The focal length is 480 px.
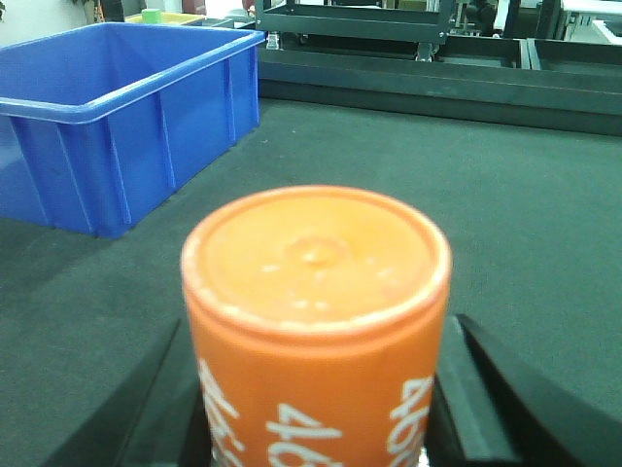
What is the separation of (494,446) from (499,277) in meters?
0.501

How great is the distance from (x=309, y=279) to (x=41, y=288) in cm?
53.8

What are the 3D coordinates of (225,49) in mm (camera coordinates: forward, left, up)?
(750, 130, 263)

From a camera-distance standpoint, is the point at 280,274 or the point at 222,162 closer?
the point at 280,274

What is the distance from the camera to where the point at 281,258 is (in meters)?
0.077

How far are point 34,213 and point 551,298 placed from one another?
622 mm

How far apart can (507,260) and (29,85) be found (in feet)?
2.627

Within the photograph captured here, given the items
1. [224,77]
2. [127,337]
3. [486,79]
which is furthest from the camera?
[486,79]

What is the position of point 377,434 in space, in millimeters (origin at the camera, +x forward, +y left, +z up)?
(77, -11, -35)

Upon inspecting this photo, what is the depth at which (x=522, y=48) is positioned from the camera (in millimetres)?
1623

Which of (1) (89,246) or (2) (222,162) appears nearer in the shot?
(1) (89,246)

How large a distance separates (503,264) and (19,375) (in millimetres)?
505

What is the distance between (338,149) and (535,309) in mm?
447

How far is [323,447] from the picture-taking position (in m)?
0.076

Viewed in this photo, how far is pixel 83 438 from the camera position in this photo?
0.231ft

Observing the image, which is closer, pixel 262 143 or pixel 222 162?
pixel 222 162

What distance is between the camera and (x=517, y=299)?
1.666 ft

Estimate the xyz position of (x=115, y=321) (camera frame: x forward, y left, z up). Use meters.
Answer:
(0.478, 0.192, -0.103)

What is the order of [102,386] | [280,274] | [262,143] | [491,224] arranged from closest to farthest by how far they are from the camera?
[280,274] → [102,386] → [491,224] → [262,143]

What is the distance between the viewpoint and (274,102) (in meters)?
1.061

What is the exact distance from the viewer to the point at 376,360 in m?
0.071

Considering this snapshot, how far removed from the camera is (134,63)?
0.972 m

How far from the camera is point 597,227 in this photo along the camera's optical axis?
624 mm
